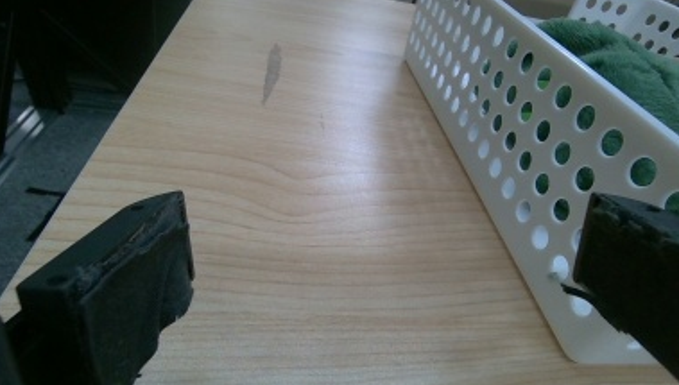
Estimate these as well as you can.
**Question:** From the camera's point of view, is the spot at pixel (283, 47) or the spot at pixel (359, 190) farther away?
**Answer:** The spot at pixel (283, 47) is further.

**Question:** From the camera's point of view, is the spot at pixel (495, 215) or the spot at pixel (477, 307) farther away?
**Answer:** The spot at pixel (495, 215) is further.

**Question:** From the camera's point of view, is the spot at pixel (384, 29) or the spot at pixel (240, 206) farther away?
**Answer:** The spot at pixel (384, 29) is further.

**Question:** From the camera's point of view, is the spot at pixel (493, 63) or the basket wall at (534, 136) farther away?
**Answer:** The spot at pixel (493, 63) is further.

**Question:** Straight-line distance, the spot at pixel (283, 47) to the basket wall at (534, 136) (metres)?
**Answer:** They're about 0.203 m apart.

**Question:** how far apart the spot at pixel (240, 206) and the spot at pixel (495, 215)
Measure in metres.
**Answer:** That's roughly 0.124 m.

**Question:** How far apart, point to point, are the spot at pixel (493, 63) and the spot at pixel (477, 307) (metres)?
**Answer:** approx 0.127 m

